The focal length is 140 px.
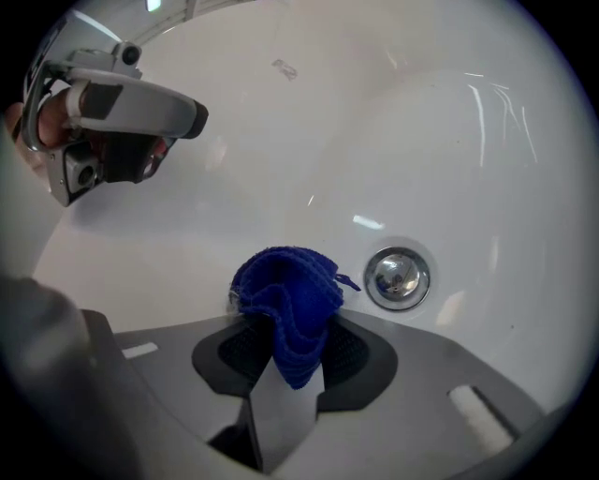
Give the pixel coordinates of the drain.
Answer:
[397,277]

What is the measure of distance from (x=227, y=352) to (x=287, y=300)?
46mm

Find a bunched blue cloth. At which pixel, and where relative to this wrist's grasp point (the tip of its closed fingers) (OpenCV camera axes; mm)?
[285, 295], offset (-1, -17, -21)

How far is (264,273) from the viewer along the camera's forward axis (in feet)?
0.310

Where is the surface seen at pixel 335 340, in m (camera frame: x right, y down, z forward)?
(0.023, 0.065, 0.077)

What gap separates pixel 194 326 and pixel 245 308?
34 millimetres

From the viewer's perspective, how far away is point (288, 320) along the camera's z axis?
0.083m

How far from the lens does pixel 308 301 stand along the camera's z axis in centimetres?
8.4

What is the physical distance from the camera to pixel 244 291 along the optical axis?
0.091 meters

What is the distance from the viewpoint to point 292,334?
0.081 m

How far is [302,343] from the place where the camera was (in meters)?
0.078

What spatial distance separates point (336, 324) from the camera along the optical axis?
0.252 ft

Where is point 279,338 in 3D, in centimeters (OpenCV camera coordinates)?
(-1.3, 6.5, 7.9)

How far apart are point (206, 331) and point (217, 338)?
1.1 centimetres

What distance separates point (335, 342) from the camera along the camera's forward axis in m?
0.077

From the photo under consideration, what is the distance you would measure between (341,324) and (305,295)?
2.8cm
